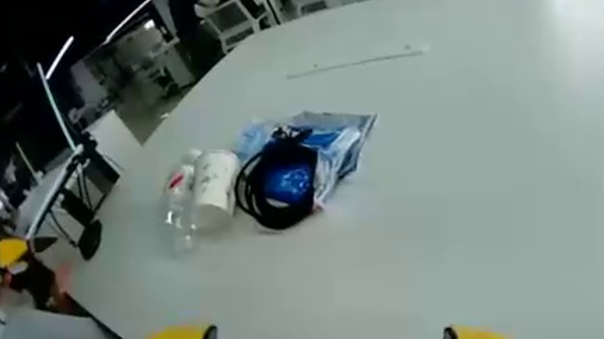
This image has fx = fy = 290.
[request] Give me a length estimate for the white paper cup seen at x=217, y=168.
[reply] I'd say 101 millimetres.
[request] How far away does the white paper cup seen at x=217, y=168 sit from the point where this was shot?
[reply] Around 341 millimetres.
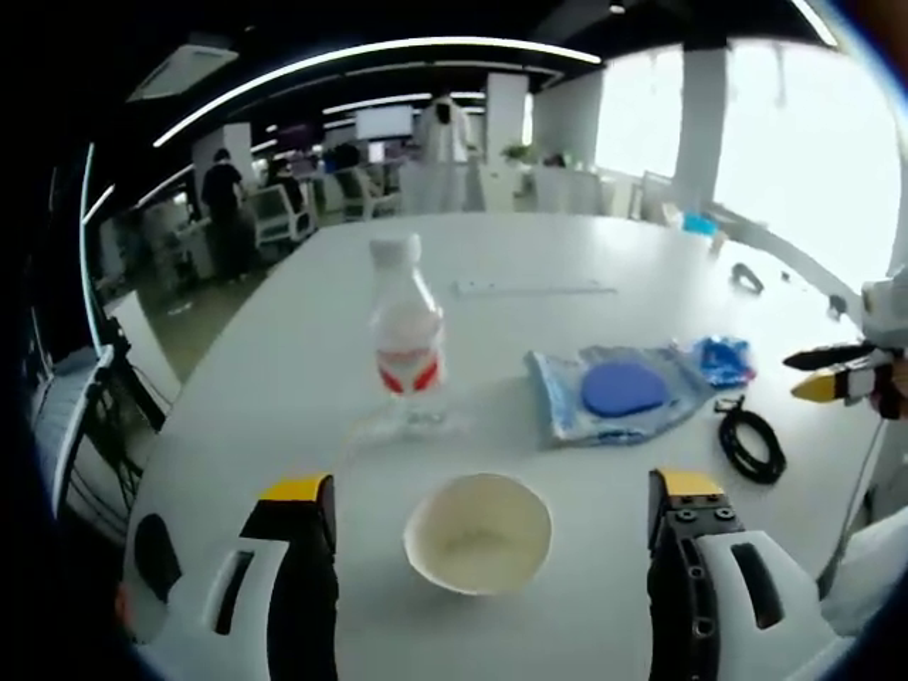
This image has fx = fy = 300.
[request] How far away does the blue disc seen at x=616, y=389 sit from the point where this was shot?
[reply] Around 299 millimetres.
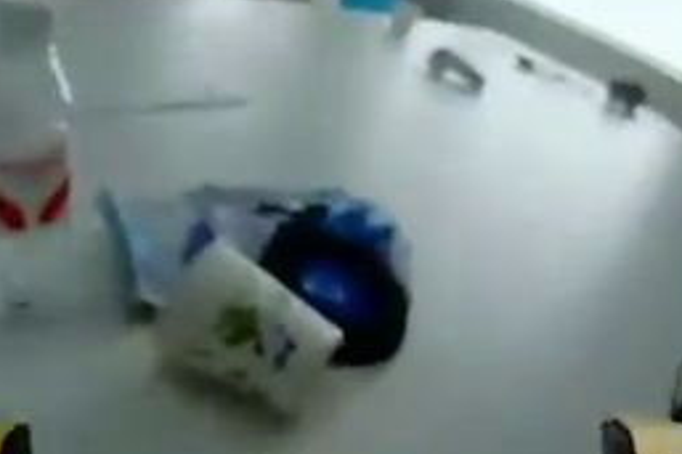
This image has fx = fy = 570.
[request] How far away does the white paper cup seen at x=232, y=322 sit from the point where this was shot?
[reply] Around 271 millimetres.
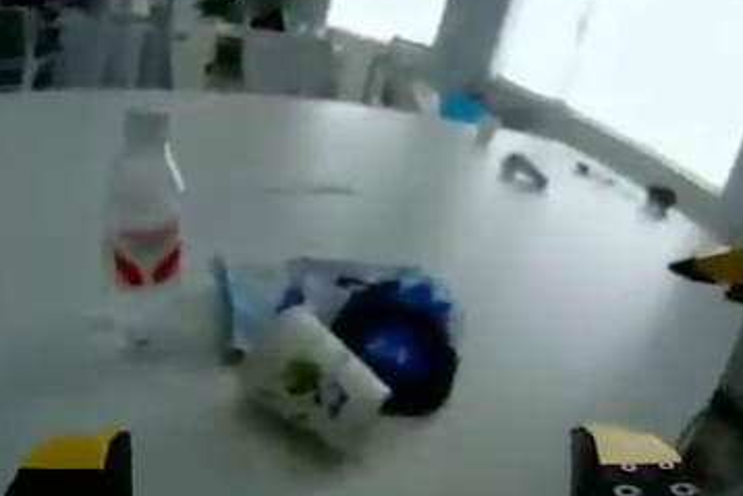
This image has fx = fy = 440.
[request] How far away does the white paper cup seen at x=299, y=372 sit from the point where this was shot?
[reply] Around 258 millimetres.
